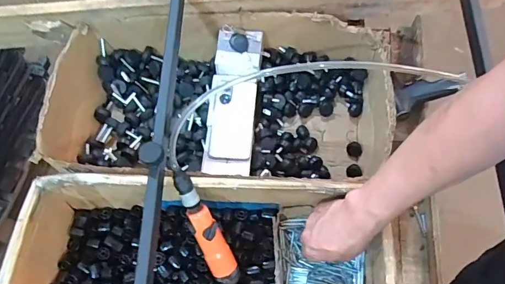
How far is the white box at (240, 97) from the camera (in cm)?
75.0
